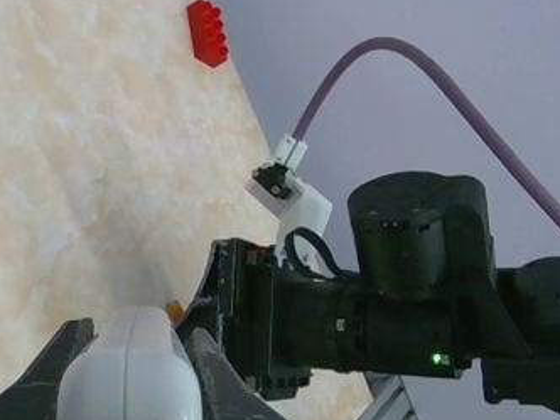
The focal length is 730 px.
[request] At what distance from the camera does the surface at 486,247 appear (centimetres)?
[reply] I'd say 40.7 cm.
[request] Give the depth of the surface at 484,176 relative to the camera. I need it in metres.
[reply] Close to 0.794 m.
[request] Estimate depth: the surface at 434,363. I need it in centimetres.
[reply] 43.4 cm, roughly.
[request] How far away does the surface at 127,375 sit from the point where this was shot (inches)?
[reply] Estimated at 3.3 in.
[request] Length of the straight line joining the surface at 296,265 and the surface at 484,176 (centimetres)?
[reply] Best guess: 36.6 cm.
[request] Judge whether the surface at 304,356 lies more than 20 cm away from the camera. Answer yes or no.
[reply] Yes
